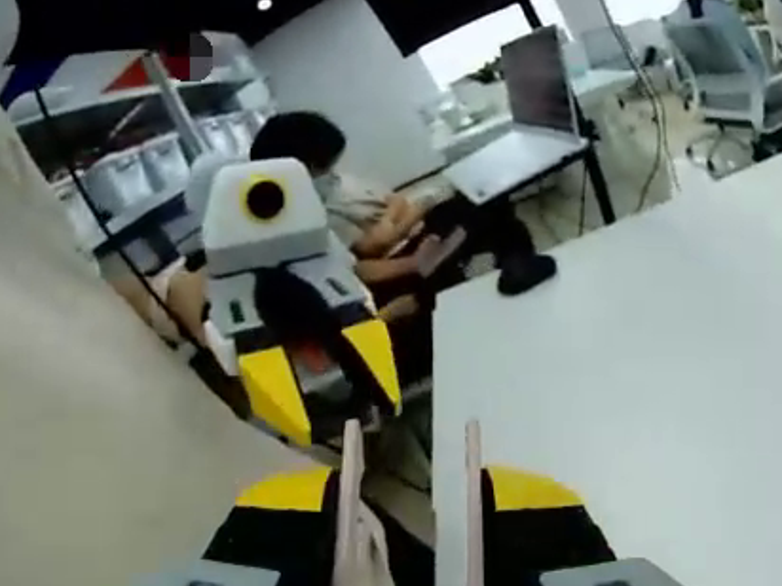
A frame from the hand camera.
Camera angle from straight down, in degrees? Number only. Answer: 66
